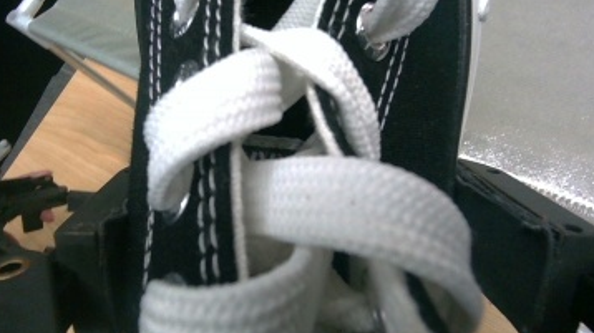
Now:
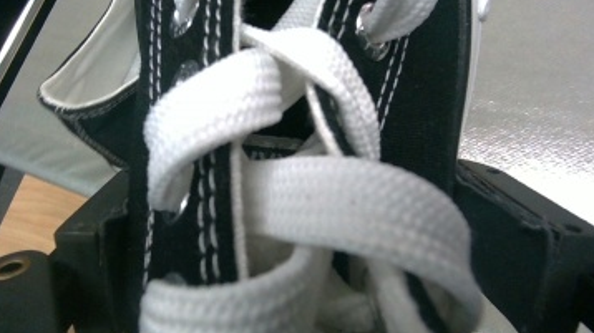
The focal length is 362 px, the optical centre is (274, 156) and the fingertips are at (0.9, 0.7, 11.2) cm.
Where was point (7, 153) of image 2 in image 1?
[61, 33]
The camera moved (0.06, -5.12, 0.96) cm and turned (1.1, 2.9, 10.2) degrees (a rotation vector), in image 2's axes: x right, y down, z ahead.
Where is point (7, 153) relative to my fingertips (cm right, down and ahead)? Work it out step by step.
In image 1: (61, 33)
Lens distortion: small
Without the rotation = (61, 33) rotated by (-1.1, -2.9, -10.2) degrees = (18, 79)
Parallax in y = 79 - 153 = -74 px
Pixels from centre = 79 - 156 = -77 px
Depth = (focal length * move down - pixels from centre * move ahead) / parallax = (362 * (-5.12) - (-77) * 0.96) / (-74) = (-1853.44 - (-73.92)) / (-74) = -1779.52 / (-74) = 24.0 cm
Right of the camera: about -17.9 cm
Down from the camera: about -0.2 cm
From the fingertips = (right, down, depth) - fingertips = (-17.9, -0.2, 24.0) - (0.9, 0.7, 11.2) = (-18.8, -0.9, 12.8) cm
Between the fingers? no
